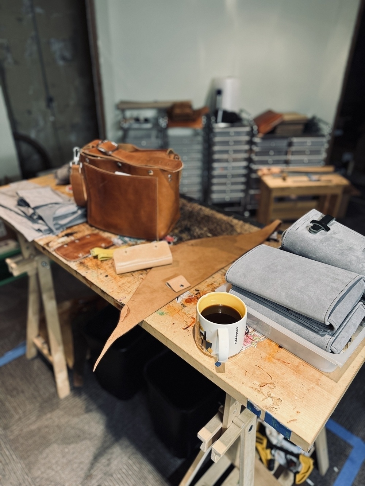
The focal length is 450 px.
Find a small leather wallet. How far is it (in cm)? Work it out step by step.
Position in the image: (142, 256)
Opposite edges: (114, 262), (170, 251)
Size in the image = √((170 − 114)² + (262 − 251)²) = 57 px
Physical size ≈ 13.7 cm
Depth = focal length × physical size ÷ size in the image = 450 × 13.7 ÷ 57 = 108.2 cm
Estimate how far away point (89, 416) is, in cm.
142.9
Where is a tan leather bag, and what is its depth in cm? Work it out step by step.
Position in the image: (127, 188)
Opposite edges: (72, 163), (179, 212)
Size in the image = √((179 − 72)² + (212 − 163)²) = 118 px
Physical size ≈ 30.5 cm
Depth = focal length × physical size ÷ size in the image = 450 × 30.5 ÷ 118 = 116.3 cm
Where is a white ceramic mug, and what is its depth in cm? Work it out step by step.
Position in the image: (218, 332)
Opposite edges: (220, 292), (220, 362)
Size in the image = 362 − 292 = 70 px
Physical size ≈ 12.9 cm
Depth = focal length × physical size ÷ size in the image = 450 × 12.9 ÷ 70 = 82.9 cm
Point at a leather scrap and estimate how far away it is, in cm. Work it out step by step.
Position in the image: (192, 269)
Opposite edges: (94, 367), (276, 220)
Size in the image = √((276 − 94)² + (367 − 220)²) = 234 px
Physical size ≈ 55.9 cm
Depth = focal length × physical size ÷ size in the image = 450 × 55.9 ÷ 234 = 107.5 cm
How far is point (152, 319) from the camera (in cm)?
92.0
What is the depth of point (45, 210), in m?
1.24
